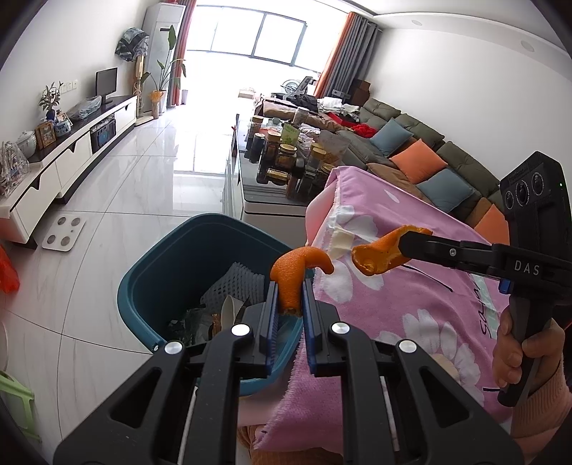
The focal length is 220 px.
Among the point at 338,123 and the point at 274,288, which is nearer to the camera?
the point at 274,288

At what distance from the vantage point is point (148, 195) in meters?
1.21

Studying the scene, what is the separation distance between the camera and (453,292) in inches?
9.11

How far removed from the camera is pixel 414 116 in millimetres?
2041

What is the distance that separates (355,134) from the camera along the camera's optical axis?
2.19 m

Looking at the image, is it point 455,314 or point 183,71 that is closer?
point 455,314

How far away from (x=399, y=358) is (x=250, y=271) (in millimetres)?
255

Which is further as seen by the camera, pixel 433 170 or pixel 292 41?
pixel 292 41

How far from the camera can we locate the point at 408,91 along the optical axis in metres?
2.09

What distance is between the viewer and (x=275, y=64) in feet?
11.77

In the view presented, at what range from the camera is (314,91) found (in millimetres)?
3048

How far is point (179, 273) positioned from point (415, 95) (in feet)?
9.72

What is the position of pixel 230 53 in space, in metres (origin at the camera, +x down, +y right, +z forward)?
(-3.594, -1.202, 3.273)

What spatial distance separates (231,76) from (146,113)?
7.195 ft

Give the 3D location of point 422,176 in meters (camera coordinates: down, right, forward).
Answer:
(-0.448, 1.116, 1.567)

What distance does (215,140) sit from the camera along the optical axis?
2059 millimetres

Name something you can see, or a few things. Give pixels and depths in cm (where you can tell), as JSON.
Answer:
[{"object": "pink flowered cloth", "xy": [411, 286], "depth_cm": 21.4}, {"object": "scale", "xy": [64, 233]}, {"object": "sofa", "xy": [463, 162], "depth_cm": 136.1}, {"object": "teal trash bin", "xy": [157, 279], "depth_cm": 21.5}, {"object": "white TV cabinet", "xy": [72, 157]}]

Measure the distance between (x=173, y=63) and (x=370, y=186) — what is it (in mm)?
3295
